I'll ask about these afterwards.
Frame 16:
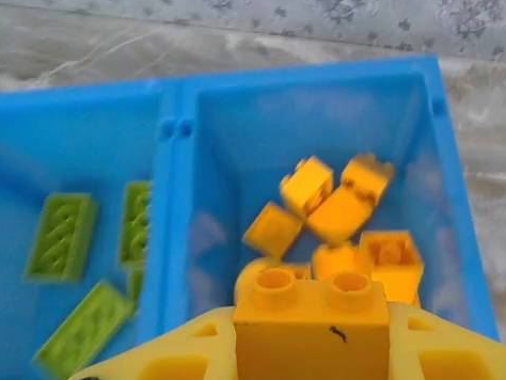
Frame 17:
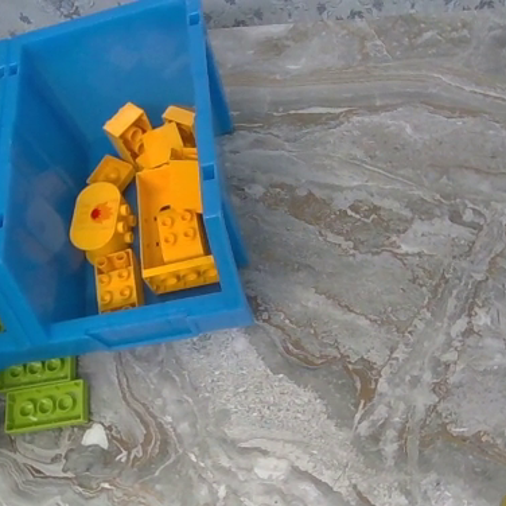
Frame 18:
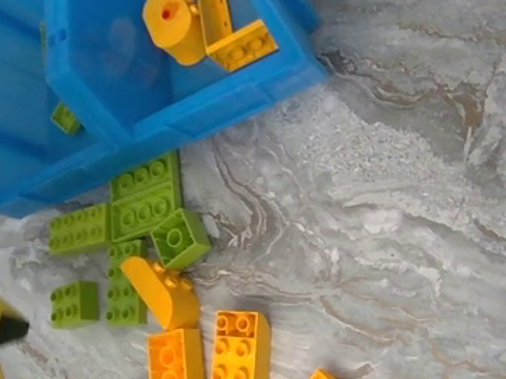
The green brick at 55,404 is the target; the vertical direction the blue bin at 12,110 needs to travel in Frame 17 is down.
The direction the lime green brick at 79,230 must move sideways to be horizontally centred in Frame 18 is right.
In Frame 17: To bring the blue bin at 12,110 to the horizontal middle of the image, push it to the right.
